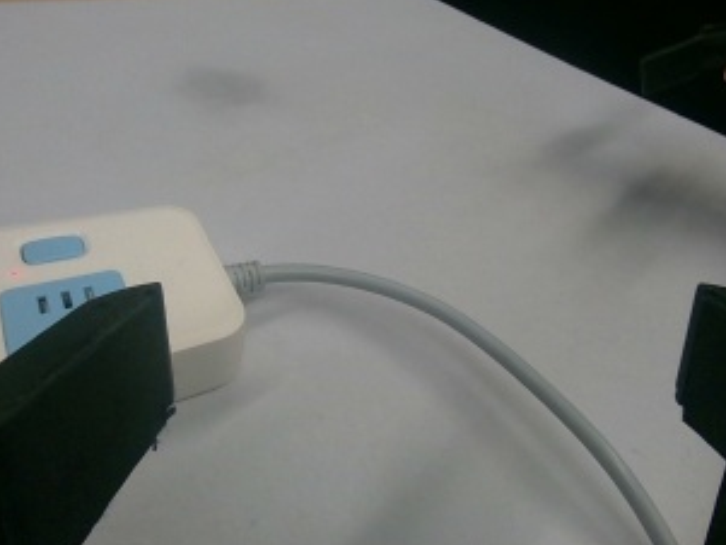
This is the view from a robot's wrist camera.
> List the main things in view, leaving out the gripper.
power strip, grey cable, pale table
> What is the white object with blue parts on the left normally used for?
It is used to supply mains electricity to plugged-in devices.
> how far away is the strip at (47, 290) from the camera in this shot
Measure in centimetres.
Depth: 16.5 centimetres.
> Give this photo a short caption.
Power strip between gripper jaws
> I need the actual distance from point (548, 90) to the strip at (47, 290), not the on-screen one. Measure in centimetres.
Looks like 45.0 centimetres.
